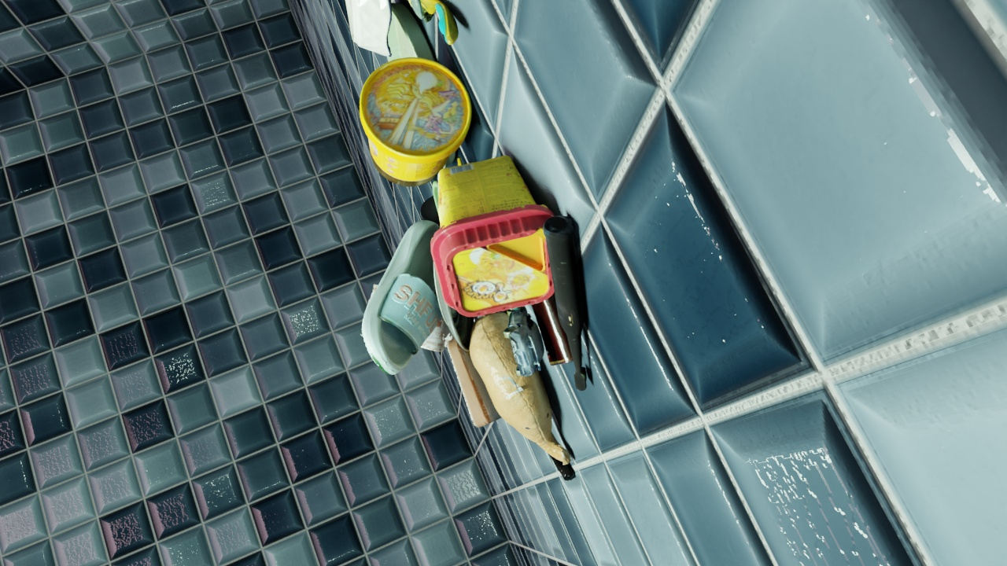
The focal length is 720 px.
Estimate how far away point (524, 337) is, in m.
0.785
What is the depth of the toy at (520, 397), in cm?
96.1
